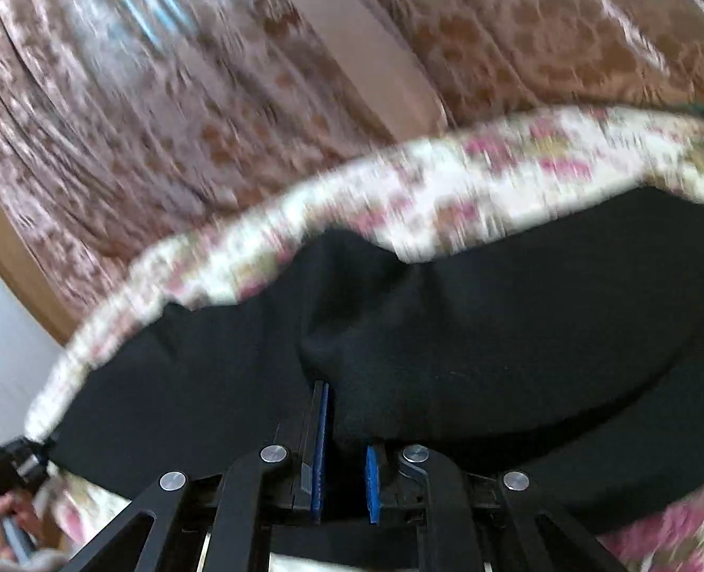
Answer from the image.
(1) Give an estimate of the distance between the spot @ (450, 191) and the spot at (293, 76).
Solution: Close to 0.33 metres.
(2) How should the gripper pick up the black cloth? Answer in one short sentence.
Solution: Pinch a raised fold of the cloth between the jaws and lift it slowly.
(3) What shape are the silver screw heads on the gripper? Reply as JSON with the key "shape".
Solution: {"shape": "round"}
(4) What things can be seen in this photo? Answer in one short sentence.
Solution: A black cloth on a floral fabric, a shiny brown patterned fabric behind, gripper jaws in front, and part of a hand with another device at the left edge.
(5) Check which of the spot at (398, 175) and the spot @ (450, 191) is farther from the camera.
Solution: My answer is the spot at (398, 175).
